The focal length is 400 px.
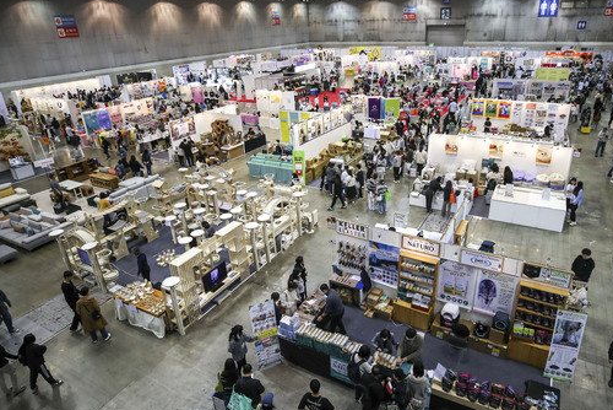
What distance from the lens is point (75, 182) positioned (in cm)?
1649

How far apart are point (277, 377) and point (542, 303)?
5277 mm

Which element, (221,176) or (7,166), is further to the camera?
(7,166)

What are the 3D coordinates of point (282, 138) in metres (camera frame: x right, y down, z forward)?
(-1.14, -3.34, 20.21)

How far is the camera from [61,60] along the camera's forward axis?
1285 inches

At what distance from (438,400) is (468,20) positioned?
159 ft

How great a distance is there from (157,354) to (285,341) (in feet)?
9.34

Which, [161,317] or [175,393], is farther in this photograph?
[161,317]

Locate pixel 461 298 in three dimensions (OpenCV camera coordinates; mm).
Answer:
(3335, 2006, 8439)

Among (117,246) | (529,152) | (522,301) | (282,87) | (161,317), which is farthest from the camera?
(282,87)

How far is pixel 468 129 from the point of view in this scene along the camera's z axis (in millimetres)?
18255

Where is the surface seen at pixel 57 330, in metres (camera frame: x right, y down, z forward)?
(-5.73, 2.90, 9.79)

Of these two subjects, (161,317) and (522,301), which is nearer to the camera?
(522,301)

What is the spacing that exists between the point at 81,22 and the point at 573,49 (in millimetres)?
43522

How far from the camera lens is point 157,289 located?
10.0 m

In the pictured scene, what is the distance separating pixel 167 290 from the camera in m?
8.95

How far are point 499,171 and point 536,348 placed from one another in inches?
381

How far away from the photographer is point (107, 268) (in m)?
11.7

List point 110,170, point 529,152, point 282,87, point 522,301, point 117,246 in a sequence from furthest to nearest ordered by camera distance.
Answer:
point 282,87, point 110,170, point 529,152, point 117,246, point 522,301

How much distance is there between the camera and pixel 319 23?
2180 inches

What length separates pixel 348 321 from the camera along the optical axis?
363 inches

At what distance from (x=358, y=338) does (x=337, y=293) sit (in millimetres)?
1083

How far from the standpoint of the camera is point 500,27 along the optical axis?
142 ft
